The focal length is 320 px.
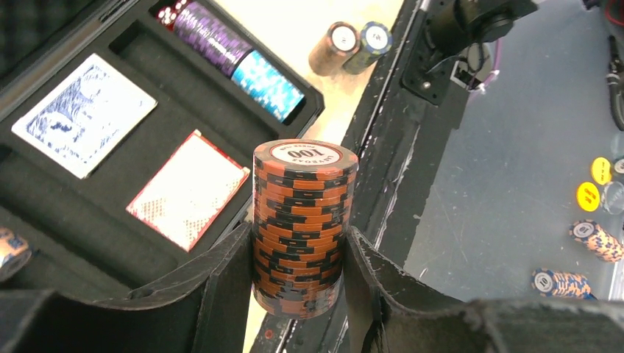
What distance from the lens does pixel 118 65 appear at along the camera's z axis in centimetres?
28.6

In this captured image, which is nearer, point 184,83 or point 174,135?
point 174,135

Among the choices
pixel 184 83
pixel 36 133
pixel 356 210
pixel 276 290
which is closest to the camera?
pixel 276 290

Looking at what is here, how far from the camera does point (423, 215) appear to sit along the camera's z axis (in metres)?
0.431

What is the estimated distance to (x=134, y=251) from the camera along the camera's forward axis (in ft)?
0.973

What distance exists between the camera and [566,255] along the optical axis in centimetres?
50.7

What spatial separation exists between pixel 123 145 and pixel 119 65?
0.075 meters

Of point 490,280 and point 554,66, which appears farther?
point 554,66

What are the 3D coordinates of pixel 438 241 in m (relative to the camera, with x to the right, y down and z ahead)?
(0.169, 0.086, 0.436)

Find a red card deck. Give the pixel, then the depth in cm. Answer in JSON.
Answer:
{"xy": [188, 190], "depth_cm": 28.8}

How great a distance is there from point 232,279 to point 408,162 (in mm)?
370

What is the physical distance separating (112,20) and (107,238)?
0.203 meters

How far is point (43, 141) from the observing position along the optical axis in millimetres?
259

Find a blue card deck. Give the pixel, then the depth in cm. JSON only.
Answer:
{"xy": [84, 113], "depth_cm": 26.9}

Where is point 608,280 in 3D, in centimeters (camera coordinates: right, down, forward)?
(49.6, 17.3, 53.3)

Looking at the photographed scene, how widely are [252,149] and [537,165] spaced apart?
457 millimetres

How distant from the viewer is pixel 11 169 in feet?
0.893

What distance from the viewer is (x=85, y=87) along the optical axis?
0.272 meters

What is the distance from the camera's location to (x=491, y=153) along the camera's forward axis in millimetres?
479
